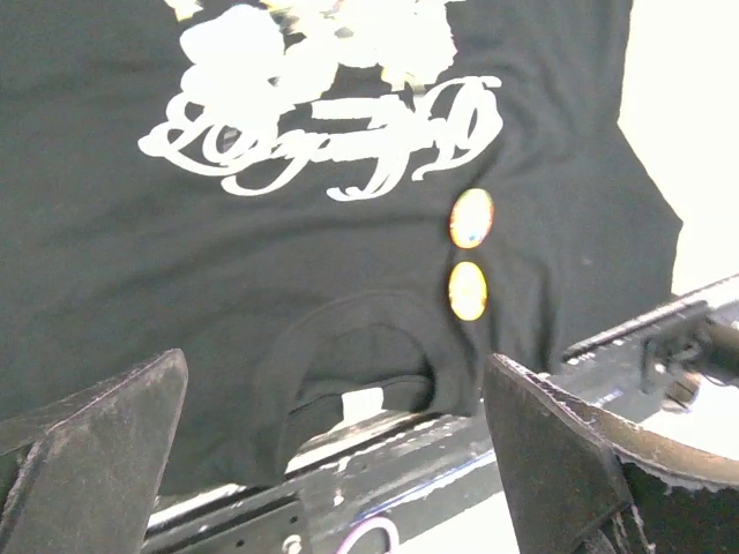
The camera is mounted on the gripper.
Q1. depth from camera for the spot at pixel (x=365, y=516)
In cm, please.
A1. 40.1 centimeters.

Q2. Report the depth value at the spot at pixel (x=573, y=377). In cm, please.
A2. 50.3 centimeters.

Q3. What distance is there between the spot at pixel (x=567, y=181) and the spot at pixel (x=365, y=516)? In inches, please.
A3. 12.6 inches.

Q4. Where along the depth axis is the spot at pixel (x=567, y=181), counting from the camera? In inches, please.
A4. 16.4 inches.

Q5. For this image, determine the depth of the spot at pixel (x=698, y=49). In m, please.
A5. 0.470 meters.

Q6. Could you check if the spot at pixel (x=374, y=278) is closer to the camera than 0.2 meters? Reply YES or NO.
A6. NO.

